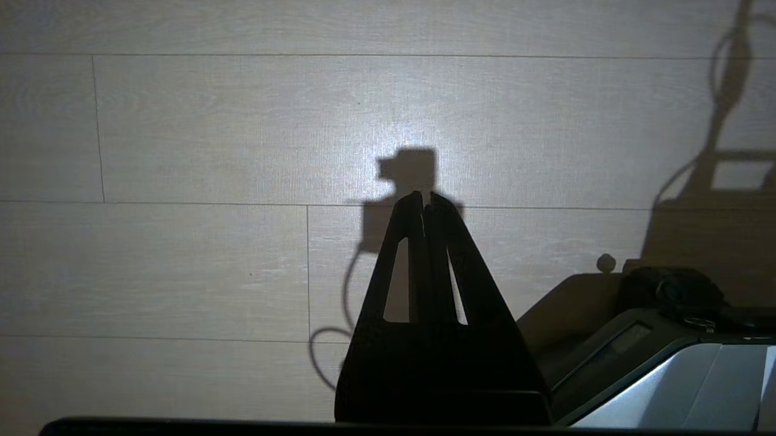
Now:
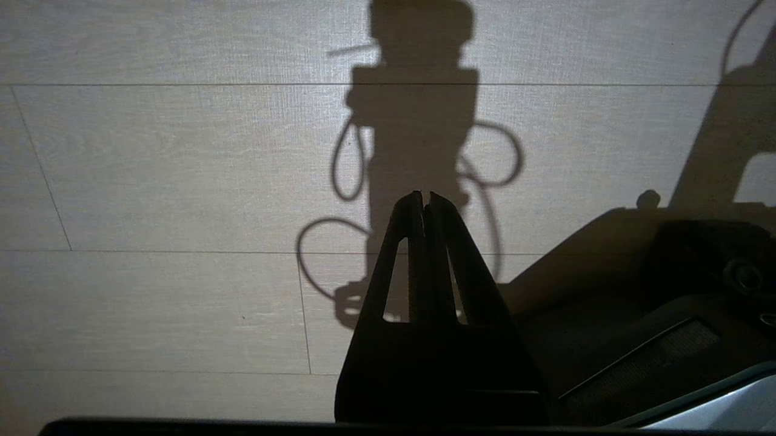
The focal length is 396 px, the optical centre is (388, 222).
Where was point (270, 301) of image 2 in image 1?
[278, 256]
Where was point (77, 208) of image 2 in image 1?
[119, 161]
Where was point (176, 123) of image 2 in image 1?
[218, 85]
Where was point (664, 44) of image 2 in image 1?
[604, 26]
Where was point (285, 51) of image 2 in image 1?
[312, 29]
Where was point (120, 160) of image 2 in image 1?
[165, 117]
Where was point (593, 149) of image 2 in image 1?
[561, 110]
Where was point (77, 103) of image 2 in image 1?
[141, 69]
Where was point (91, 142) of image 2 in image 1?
[145, 101]
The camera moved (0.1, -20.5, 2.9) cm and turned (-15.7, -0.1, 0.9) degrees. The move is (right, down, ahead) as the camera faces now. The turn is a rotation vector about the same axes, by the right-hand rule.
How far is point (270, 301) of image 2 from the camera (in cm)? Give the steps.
Same point in image 1: (278, 256)
Lens distortion: small
Without the rotation = (278, 256) rotated by (15.7, 0.1, -0.9) degrees = (277, 148)
Parallax in y = 148 - 301 = -153 px
Pixels from centre = 148 - 222 = -74 px
Depth = (focal length * move down - pixels from centre * move ahead) / parallax = (396 * (-20.5) - (-74) * 2.9) / (-153) = (-8118 - (-214.6)) / (-153) = -7903.4 / (-153) = 51.7 cm
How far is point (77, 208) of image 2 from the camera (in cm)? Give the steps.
Same point in image 1: (119, 161)
Lens distortion: small
Without the rotation = (119, 161) rotated by (15.7, 0.1, -0.9) degrees = (96, 47)
Parallax in y = 47 - 208 = -161 px
Pixels from centre = 47 - 222 = -175 px
Depth = (focal length * move down - pixels from centre * move ahead) / parallax = (396 * (-20.5) - (-175) * 2.9) / (-161) = (-8118 - (-507.5)) / (-161) = -7610.5 / (-161) = 47.3 cm
